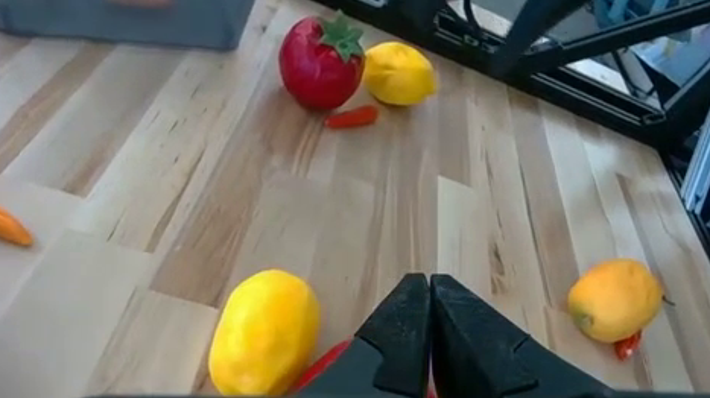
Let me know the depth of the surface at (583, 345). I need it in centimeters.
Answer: 34.4 centimeters
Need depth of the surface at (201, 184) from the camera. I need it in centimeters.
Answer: 32.2 centimeters
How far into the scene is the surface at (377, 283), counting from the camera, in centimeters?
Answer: 31.9 centimeters
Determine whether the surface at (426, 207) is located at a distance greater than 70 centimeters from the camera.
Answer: No
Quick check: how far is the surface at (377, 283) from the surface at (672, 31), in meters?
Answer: 0.436 meters
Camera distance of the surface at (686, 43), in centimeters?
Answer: 273.6 centimeters
